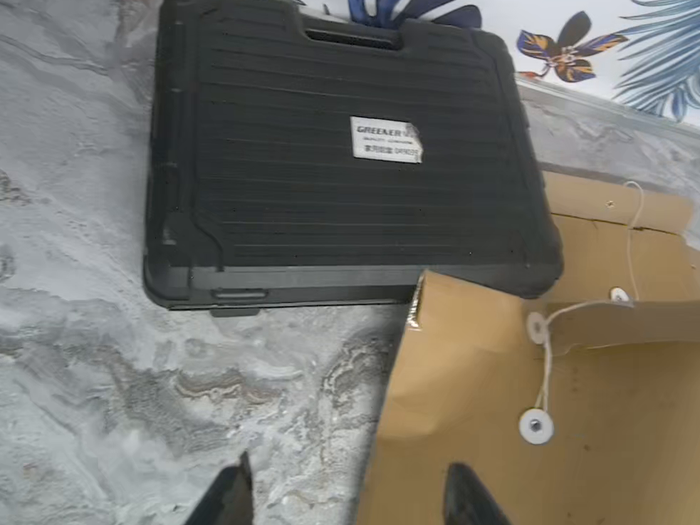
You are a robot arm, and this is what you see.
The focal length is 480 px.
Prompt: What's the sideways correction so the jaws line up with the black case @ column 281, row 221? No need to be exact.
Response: 5 centimetres left

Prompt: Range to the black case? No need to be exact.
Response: 37 centimetres

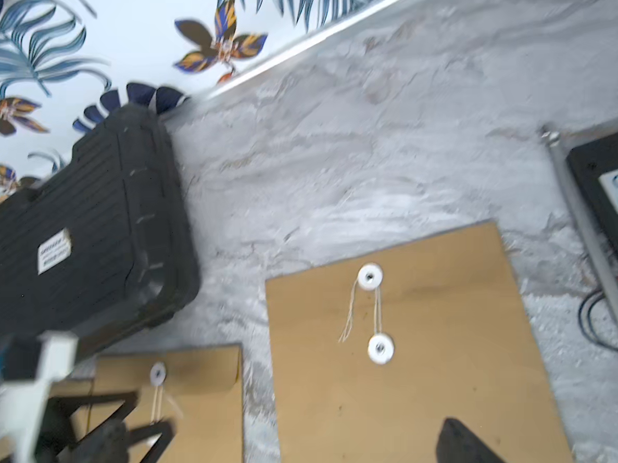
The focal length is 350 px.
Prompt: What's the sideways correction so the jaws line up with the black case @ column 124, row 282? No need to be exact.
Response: 19 centimetres left

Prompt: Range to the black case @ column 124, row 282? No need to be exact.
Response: 40 centimetres

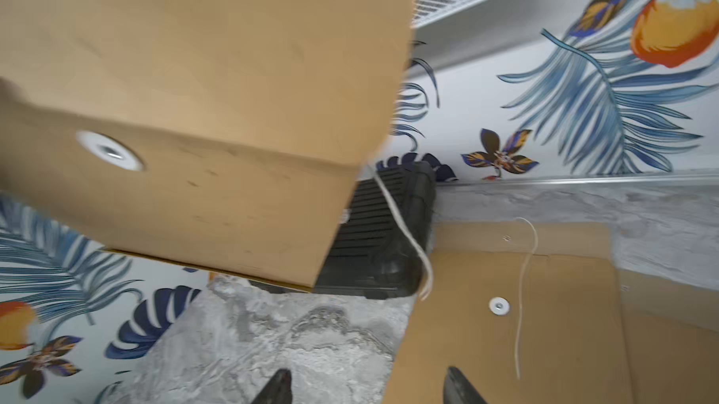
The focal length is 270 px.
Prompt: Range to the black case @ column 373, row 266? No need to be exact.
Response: 41 centimetres

